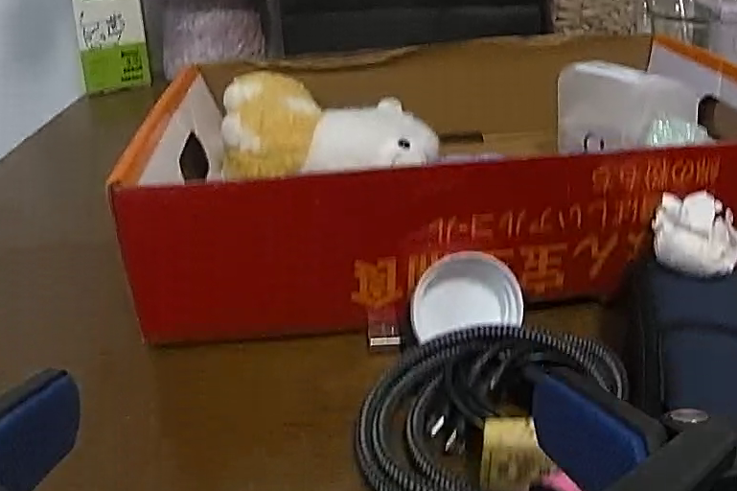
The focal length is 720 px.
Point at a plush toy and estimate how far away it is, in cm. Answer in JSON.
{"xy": [278, 129], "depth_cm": 38.3}
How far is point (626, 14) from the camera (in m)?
0.67
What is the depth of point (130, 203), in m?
0.26
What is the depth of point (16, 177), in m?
0.52
